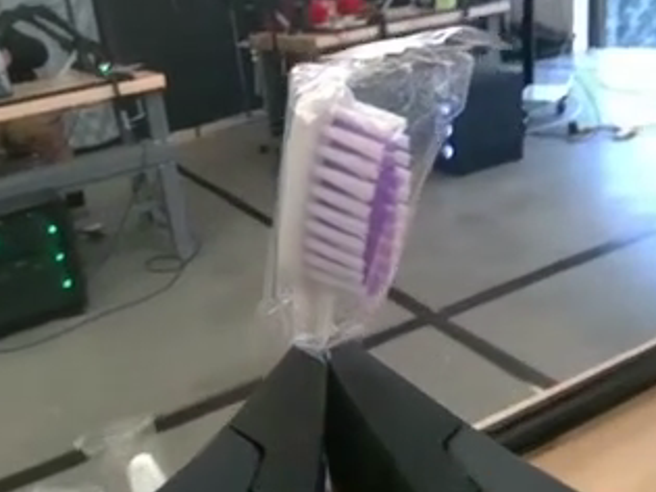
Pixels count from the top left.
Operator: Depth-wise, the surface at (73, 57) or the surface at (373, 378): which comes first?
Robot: That would be the surface at (373, 378).
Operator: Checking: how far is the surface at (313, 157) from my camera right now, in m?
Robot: Its depth is about 0.1 m.
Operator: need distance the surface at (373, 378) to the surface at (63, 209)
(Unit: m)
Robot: I get 2.8 m.
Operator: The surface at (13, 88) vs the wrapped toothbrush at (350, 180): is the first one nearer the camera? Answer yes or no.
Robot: No
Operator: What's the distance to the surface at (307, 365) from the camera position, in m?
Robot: The depth is 0.1 m.
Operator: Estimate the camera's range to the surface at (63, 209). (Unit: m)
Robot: About 2.7 m.
